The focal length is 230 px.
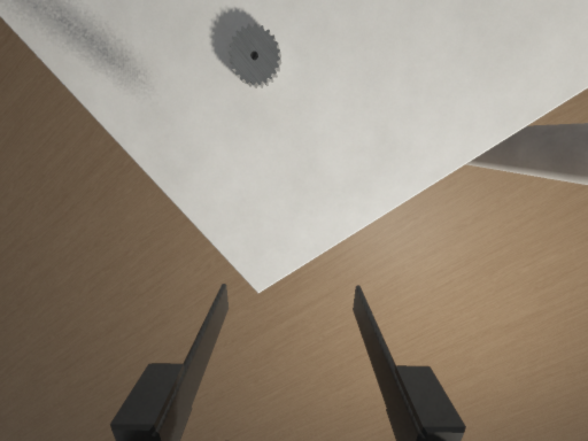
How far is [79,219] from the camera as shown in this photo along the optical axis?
118.3cm

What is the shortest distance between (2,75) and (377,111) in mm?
1569

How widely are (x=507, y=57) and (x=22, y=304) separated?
2246 mm

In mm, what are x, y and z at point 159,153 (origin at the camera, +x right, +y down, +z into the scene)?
(-146, -73, 251)

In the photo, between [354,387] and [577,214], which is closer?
[577,214]

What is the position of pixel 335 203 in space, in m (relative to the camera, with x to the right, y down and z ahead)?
(0.048, -0.019, 0.267)

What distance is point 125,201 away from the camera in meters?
1.15

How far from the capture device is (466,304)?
1.33 meters

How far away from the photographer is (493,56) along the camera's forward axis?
216 millimetres

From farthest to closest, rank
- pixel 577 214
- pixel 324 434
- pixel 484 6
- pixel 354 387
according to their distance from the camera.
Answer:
pixel 324 434 → pixel 354 387 → pixel 577 214 → pixel 484 6

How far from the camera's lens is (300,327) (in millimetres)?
1405

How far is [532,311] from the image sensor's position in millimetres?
1340

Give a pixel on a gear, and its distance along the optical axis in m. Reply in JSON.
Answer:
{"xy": [249, 49], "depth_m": 0.205}

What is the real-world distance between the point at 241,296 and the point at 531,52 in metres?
1.37

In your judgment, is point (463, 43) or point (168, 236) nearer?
point (463, 43)

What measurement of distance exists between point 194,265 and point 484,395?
82.65 inches

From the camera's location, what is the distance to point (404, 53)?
21.7 centimetres

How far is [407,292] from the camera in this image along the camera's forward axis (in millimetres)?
1306
